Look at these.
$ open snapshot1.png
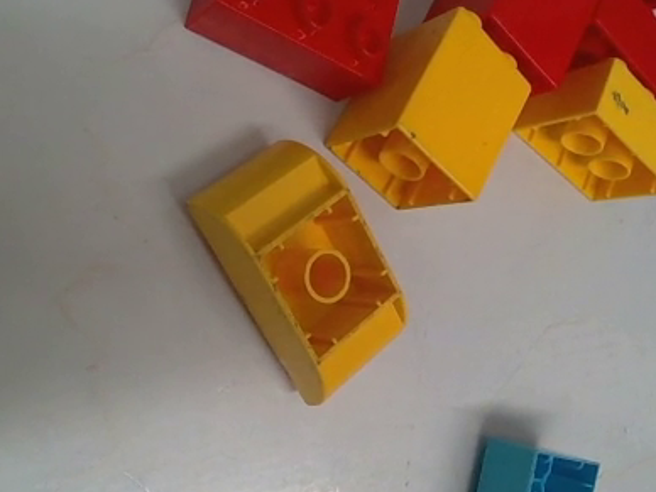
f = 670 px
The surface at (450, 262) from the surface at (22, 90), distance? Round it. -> Around 5 inches
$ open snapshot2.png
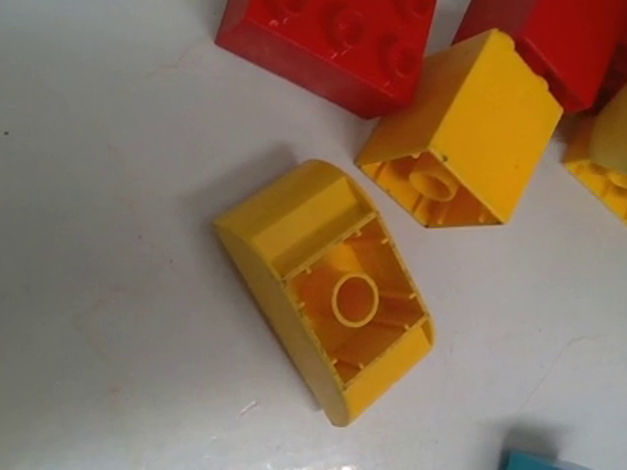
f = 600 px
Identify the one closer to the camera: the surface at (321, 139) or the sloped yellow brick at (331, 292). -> The sloped yellow brick at (331, 292)
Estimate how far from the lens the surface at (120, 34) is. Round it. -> Around 5 inches
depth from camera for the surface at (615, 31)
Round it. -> Around 7 inches
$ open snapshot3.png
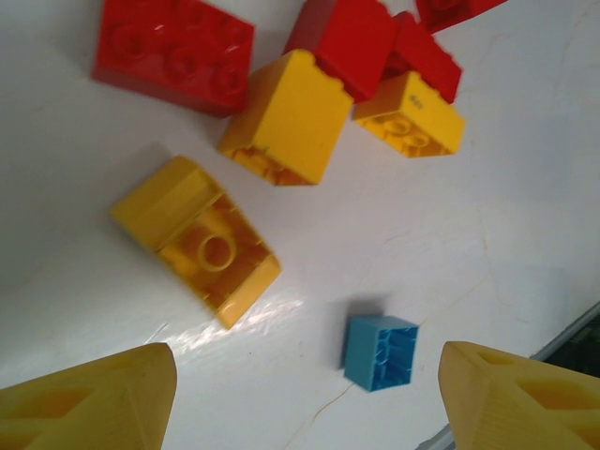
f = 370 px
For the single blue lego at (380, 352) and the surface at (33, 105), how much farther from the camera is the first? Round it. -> Around 3 inches
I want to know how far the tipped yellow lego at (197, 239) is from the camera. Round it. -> Around 5 inches
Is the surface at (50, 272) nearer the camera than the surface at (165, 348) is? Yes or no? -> No
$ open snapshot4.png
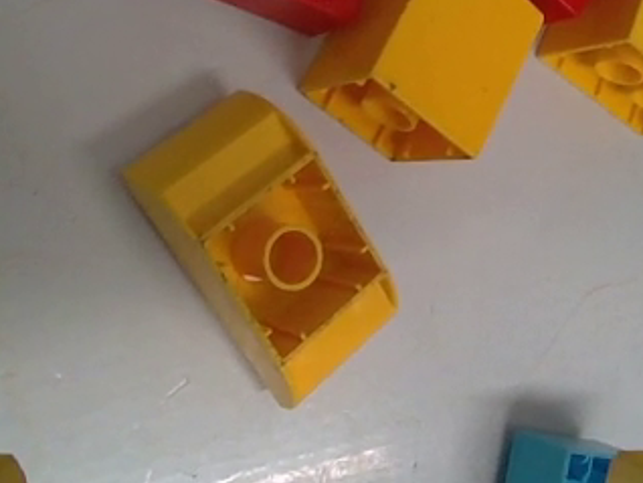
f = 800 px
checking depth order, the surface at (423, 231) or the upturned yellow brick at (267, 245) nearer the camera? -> The upturned yellow brick at (267, 245)
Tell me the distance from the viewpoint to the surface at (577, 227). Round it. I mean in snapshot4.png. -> Around 9 inches
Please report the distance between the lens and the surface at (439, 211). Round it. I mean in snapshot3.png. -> Around 9 inches
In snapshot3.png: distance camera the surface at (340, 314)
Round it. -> Around 8 inches
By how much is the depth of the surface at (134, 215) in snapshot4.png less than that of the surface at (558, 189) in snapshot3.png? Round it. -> 7 inches
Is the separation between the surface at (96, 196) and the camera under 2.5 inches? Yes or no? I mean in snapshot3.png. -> No
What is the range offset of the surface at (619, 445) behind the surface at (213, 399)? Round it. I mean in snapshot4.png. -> Around 3 inches
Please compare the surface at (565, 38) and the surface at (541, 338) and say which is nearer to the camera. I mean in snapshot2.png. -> The surface at (565, 38)
